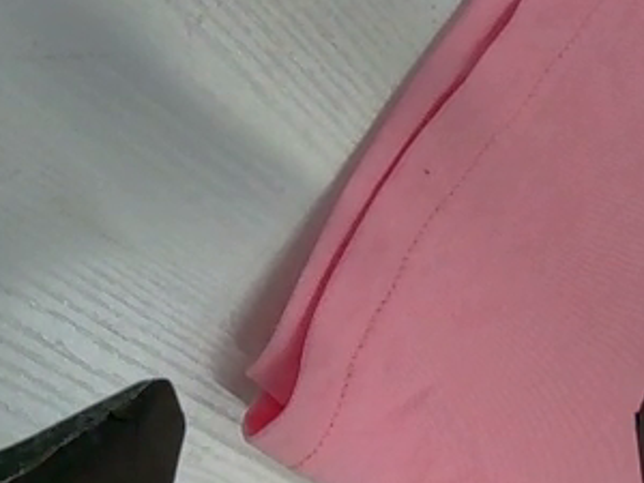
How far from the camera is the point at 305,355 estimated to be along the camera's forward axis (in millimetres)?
197

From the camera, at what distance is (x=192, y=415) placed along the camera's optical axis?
8.10 inches

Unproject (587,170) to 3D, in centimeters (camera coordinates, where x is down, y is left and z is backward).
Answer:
(-1.9, -7.1, -22.2)

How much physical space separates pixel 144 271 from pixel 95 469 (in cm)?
7.6

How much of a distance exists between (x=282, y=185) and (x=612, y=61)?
0.093m

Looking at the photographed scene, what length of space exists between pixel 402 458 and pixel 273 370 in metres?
0.049

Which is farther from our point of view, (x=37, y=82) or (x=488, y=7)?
(x=488, y=7)

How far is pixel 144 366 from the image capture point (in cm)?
19.7

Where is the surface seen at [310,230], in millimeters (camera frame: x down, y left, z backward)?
(-2, 2, -201)

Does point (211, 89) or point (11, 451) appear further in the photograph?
point (211, 89)

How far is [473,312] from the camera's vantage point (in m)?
0.224

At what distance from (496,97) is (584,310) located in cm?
7.2

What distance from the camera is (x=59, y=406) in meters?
0.193

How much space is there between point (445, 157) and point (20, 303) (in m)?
0.101

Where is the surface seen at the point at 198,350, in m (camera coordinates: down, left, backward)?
(0.026, 0.028, -0.201)

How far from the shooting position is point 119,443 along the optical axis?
128 mm

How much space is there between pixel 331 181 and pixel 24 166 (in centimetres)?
6.5

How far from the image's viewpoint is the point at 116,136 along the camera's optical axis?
0.179 m

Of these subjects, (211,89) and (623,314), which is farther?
(623,314)

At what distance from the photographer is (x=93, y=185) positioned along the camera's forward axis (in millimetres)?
181

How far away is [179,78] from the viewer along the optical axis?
0.180m

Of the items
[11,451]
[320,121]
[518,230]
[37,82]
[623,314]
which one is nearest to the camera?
[11,451]

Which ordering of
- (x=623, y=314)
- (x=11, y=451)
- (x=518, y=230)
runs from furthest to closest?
(x=623, y=314)
(x=518, y=230)
(x=11, y=451)
